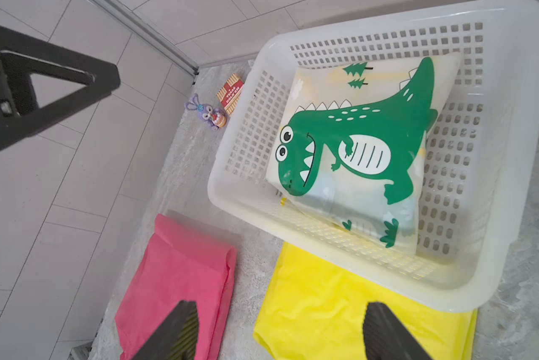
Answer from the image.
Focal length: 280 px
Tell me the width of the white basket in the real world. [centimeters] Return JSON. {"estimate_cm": 38.1}
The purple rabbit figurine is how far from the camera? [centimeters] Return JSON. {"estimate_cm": 64.2}
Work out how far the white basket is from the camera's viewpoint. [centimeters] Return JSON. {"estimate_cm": 32.5}
